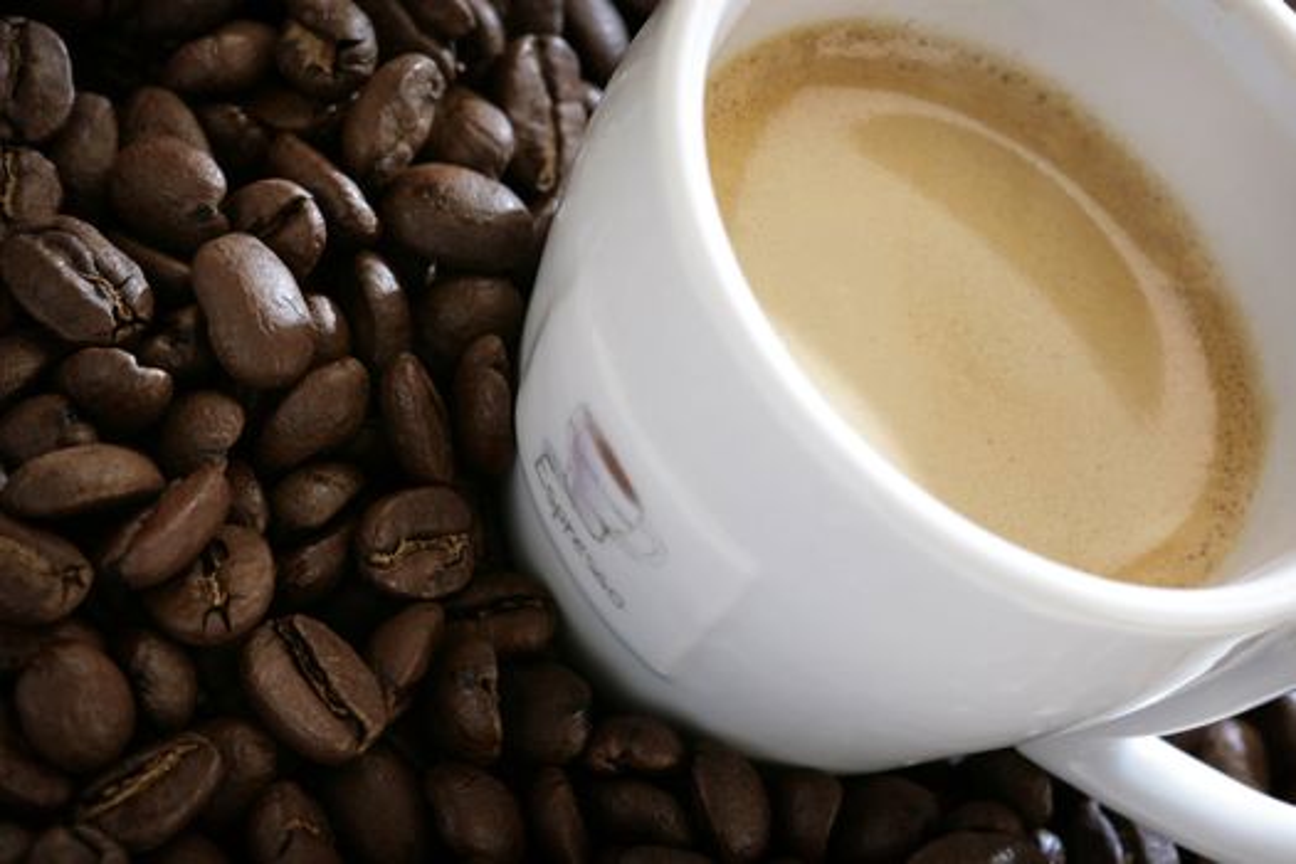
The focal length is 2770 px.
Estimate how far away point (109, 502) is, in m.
0.184
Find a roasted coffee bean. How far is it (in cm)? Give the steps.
Location: (541, 109)
Edge pixels: (536, 38), (546, 191)
Size in the image = √((546 - 536)² + (191 - 38)²) = 153 px
True size ≈ 1.2 cm
Distance = focal length · true size / size in the image = 2770 · 1.2 / 153 = 21.7 cm
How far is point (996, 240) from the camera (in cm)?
19.5
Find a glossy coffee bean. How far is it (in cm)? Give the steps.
Location: (253, 312)
Edge pixels: (220, 238), (285, 386)
Size in the image = √((285 - 220)² + (386 - 238)²) = 162 px
True size ≈ 1.1 cm
Distance = focal length · true size / size in the image = 2770 · 1.1 / 162 = 18.8 cm
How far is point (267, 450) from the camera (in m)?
0.192
